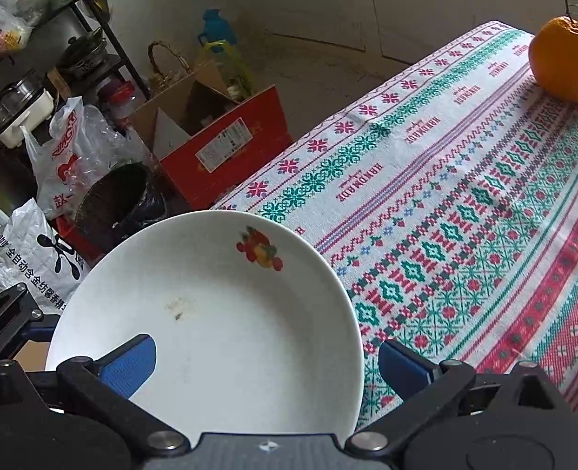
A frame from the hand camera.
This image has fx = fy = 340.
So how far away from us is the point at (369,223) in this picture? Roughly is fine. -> Approx. 21 cm
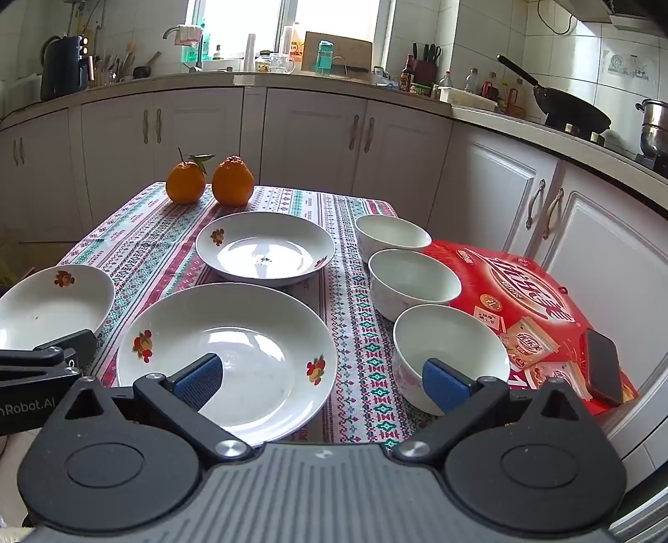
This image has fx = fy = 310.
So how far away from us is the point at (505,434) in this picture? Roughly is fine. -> Approx. 5 cm
